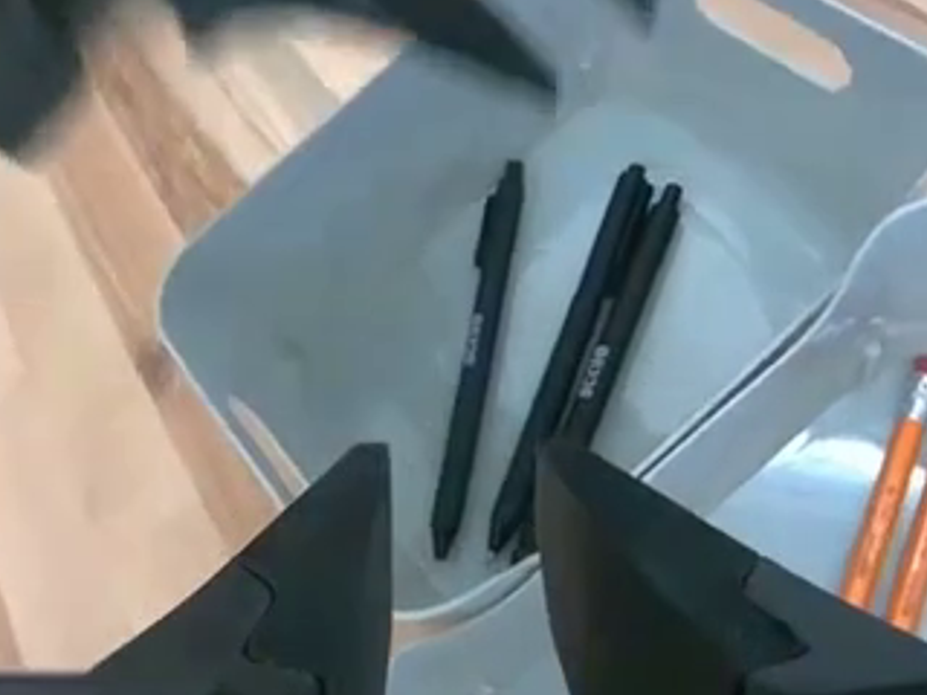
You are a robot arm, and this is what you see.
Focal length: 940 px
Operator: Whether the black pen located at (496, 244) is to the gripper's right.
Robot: yes
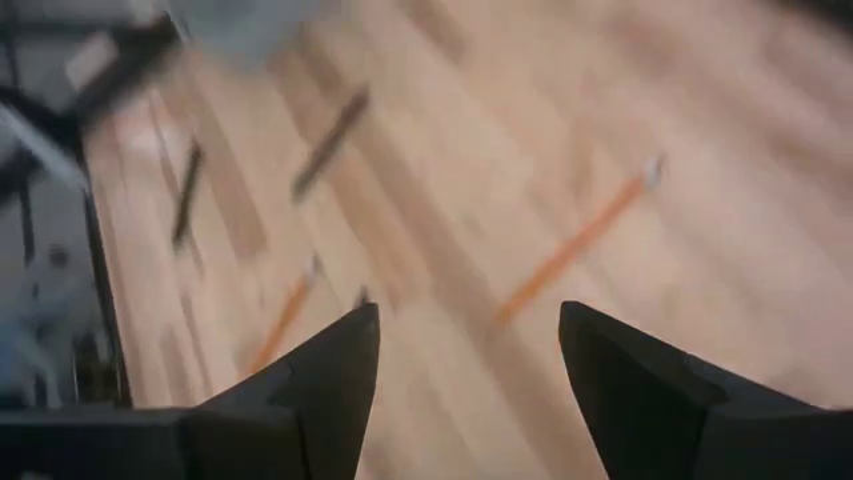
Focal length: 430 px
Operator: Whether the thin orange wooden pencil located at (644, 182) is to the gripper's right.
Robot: yes
